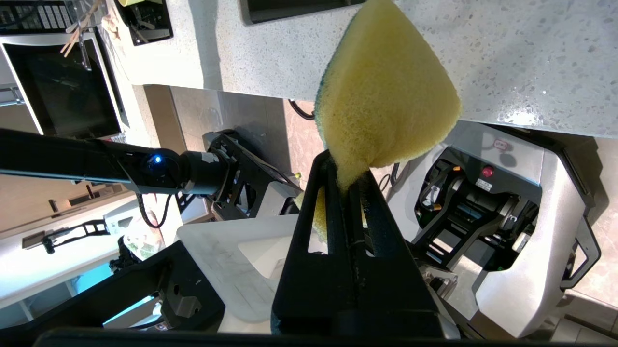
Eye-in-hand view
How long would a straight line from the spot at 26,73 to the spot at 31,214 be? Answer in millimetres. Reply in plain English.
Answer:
Around 2499 millimeters, point to point.
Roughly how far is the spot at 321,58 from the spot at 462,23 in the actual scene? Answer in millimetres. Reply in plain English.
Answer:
Estimated: 162 millimeters.
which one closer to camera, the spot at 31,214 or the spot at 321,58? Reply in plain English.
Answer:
That's the spot at 321,58.
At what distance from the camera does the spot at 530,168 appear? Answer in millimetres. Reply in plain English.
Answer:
Estimated at 779 millimeters.
